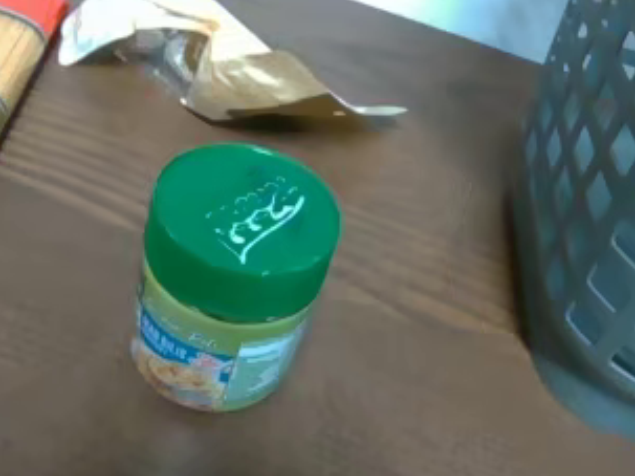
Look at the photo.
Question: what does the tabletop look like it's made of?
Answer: It looks like wood, or a wood-look surface.

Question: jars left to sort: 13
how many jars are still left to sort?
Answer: There are 13 jars left to sort.

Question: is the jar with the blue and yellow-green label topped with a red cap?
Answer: No, the cap on that jar is green.

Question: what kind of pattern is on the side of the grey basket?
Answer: It has a lattice of diamond-shaped holes.

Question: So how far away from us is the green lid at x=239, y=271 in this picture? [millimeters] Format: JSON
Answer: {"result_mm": 209}

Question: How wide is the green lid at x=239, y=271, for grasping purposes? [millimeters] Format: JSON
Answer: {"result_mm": 60}

